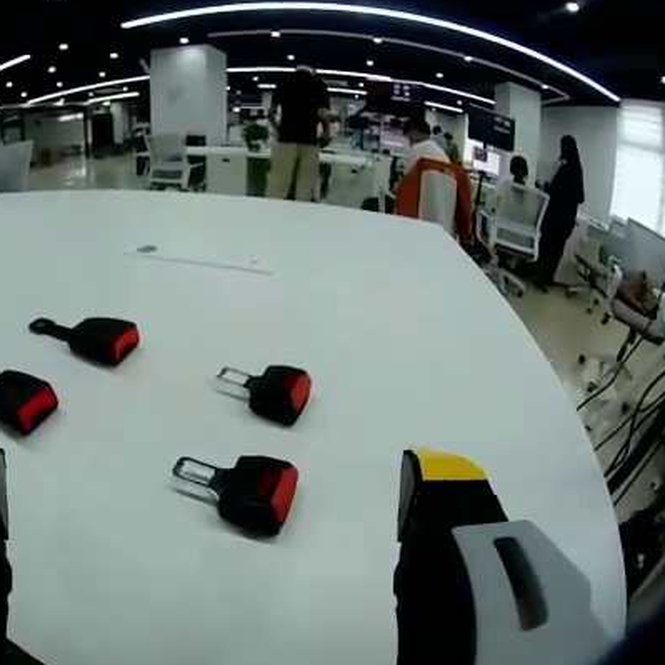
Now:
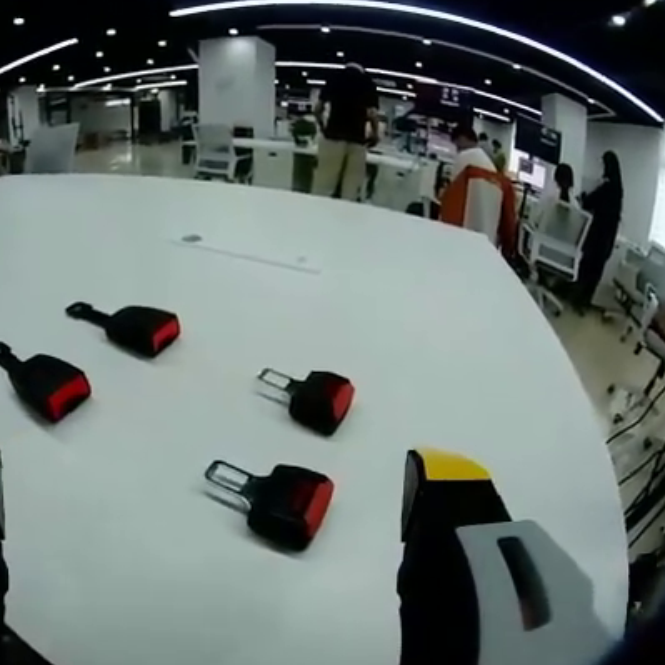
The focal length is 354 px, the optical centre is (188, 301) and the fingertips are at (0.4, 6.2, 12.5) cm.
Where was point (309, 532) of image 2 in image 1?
[278, 517]
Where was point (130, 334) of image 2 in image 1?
[92, 345]
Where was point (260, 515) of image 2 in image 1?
[229, 504]
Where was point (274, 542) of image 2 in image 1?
[245, 529]
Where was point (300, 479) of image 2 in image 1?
[265, 467]
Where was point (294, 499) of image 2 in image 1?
[260, 486]
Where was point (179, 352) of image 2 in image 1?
[140, 359]
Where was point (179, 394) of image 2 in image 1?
[142, 399]
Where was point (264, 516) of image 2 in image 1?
[233, 505]
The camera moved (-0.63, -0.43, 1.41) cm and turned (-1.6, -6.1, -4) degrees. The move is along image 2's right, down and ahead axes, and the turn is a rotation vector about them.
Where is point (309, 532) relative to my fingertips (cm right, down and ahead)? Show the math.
Match in image 1: (278, 517)
Lens distortion: too large to triangulate
Estimated depth ≈ 17.4 cm
Right of the camera ≈ 7.4 cm
Down from the camera ≈ 14.2 cm
From the fingertips = (right, down, depth) − fingertips = (7.4, 14.2, 17.4) − (0.4, 6.2, 12.5) = (7.0, 8.0, 4.9) cm
Between the fingers? no
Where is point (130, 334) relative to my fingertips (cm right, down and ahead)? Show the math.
Match in image 1: (92, 345)
Lens distortion: small
Without the rotation = (92, 345) rotated by (1.6, 6.1, 4) degrees = (129, 329)
Shift in y = 329 − 334 = -5 px, too small to triangulate
Estimated depth ≈ 36.7 cm
Right of the camera = (x − centre x) × depth / focal length = (130 − 188) × 36.7 / 354 = -6.0 cm
Down from the camera = (y − centre y) × depth / focal length = (334 − 301) × 36.7 / 354 = 3.4 cm
From the fingertips = (right, down, depth) − fingertips = (-6.0, 3.4, 36.7) − (0.4, 6.2, 12.5) = (-6.4, -2.8, 24.2) cm
Between the fingers? no
